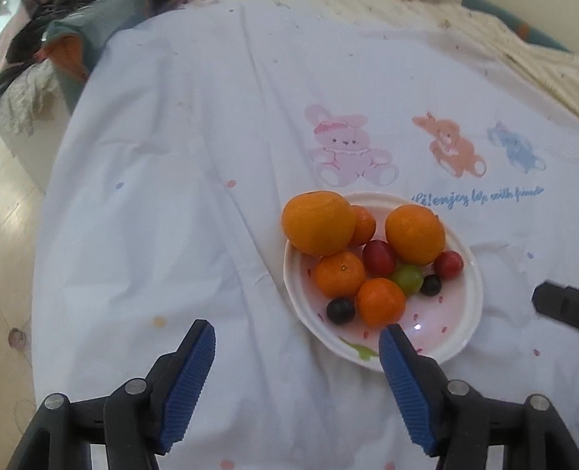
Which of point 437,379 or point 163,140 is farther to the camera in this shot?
point 163,140

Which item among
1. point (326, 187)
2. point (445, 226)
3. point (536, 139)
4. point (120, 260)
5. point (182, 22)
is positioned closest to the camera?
point (120, 260)

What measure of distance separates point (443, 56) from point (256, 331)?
0.79 meters

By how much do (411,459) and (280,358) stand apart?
141mm

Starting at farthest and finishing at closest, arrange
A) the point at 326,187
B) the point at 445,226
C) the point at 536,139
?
the point at 536,139
the point at 326,187
the point at 445,226

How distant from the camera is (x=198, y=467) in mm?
163

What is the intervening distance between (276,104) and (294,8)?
0.55 meters

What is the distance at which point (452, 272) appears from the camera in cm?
26.9

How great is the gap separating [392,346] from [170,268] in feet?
0.69

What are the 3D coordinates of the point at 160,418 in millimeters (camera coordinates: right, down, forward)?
(-34, 47, 62)

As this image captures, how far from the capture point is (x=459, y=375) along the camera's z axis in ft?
0.73

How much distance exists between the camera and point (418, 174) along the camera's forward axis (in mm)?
362

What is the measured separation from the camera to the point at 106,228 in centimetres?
26.7

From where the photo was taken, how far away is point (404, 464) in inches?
6.93

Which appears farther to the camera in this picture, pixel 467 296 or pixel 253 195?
pixel 253 195

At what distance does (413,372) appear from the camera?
78 millimetres

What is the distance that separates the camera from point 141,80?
14.32 inches

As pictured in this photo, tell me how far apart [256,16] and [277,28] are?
7.3 cm

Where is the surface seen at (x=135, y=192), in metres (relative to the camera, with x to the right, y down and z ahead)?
(-0.169, -0.048, 0.300)

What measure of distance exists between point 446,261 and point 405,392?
0.23 m

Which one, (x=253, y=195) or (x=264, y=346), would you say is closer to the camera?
(x=264, y=346)

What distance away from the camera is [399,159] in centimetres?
37.6

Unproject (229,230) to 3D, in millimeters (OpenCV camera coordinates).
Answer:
(-57, -4, 287)
